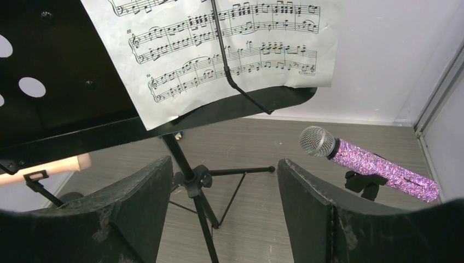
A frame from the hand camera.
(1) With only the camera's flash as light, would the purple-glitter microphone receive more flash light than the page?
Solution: no
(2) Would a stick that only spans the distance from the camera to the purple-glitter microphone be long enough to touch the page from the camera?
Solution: yes
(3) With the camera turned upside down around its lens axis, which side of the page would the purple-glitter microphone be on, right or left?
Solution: left
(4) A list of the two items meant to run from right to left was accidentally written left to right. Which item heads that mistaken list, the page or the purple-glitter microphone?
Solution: the page
